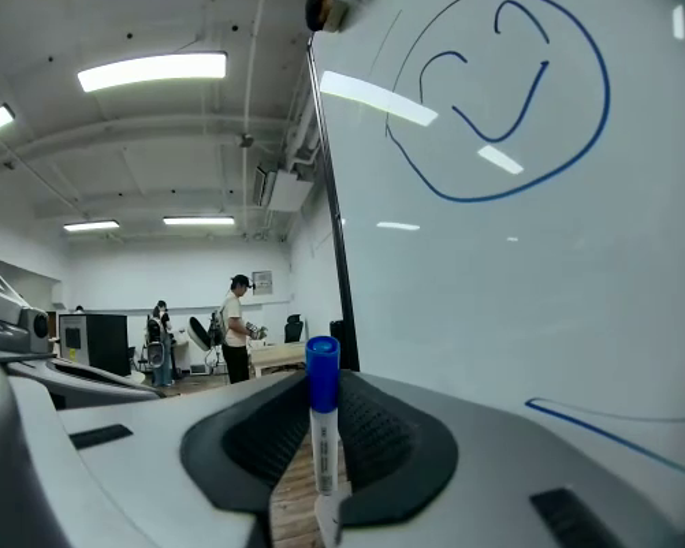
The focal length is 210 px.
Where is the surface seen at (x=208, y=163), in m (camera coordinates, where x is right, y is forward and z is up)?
(-1.988, 2.487, 1.672)

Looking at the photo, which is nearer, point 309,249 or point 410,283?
point 410,283

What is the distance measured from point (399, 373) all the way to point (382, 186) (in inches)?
5.58

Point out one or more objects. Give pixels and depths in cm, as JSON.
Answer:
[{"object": "marker", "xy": [323, 442], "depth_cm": 11.0}]

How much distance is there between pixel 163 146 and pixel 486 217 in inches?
137.49

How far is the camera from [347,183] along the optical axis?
0.663ft

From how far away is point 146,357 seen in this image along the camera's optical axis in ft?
9.575

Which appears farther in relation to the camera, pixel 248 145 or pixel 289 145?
pixel 289 145

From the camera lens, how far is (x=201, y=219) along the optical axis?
9.656 feet

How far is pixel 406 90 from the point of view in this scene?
112 millimetres

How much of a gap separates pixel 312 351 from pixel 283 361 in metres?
2.118

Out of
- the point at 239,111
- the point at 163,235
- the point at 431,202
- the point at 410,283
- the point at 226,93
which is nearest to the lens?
the point at 431,202

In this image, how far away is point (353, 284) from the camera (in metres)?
0.204

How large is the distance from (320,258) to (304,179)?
1.181 m

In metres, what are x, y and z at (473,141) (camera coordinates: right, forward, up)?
(0.064, 0.081, 0.063)

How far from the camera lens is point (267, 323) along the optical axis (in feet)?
13.911

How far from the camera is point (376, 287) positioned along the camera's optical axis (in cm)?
16.8

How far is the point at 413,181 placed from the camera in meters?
0.122
